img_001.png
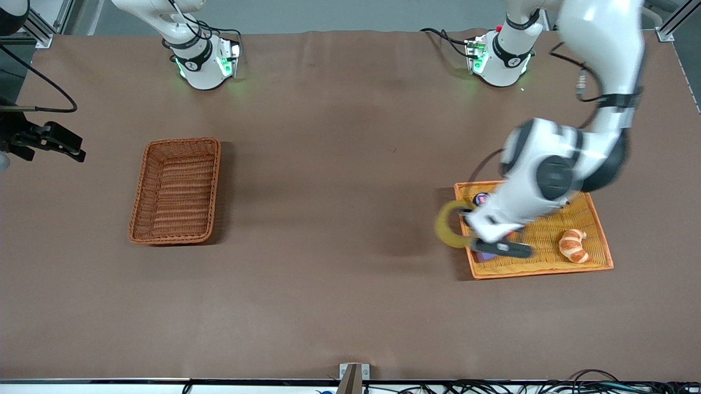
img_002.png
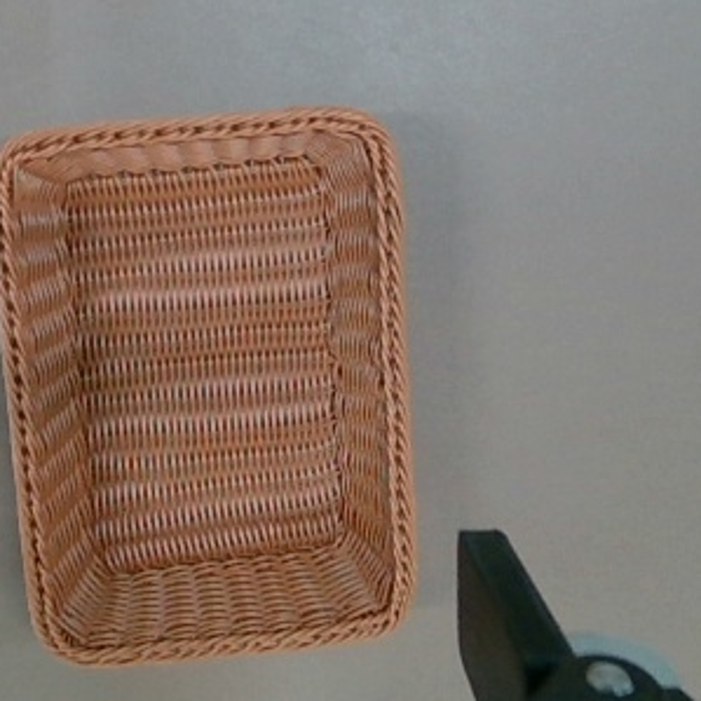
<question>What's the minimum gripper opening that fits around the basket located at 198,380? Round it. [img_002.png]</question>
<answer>about 24 cm</answer>
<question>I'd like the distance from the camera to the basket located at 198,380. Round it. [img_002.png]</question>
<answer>about 61 cm</answer>
